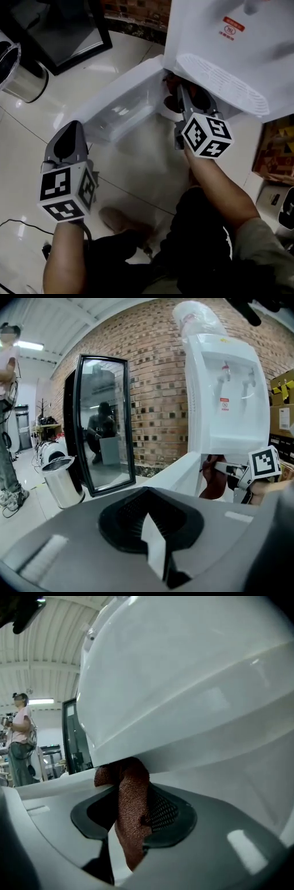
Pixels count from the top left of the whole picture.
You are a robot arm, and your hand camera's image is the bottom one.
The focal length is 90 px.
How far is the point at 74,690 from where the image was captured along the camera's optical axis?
2.062 m

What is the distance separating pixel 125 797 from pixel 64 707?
94.7 cm

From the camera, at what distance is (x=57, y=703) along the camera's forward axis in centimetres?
204.3

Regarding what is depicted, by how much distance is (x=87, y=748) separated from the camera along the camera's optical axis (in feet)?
1.884

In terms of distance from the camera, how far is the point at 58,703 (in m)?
2.049

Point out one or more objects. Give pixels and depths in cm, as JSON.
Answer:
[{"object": "reddish cloth", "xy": [131, 809], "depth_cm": 7.5}]

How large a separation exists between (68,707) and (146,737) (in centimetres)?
94.3

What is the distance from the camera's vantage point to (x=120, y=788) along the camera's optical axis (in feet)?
0.272

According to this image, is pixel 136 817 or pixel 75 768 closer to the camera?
pixel 136 817

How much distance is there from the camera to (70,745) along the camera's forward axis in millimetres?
532

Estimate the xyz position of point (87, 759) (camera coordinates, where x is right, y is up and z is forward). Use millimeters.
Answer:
(-456, -131, 561)

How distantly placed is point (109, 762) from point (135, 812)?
0.061 m

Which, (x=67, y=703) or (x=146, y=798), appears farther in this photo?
(x=67, y=703)

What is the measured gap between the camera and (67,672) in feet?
4.435

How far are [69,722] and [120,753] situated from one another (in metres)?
0.814

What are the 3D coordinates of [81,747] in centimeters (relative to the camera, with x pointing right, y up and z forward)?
(-51.2, -4.2, 56.0)

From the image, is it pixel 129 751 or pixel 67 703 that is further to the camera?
pixel 67 703

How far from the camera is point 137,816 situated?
0.236 feet
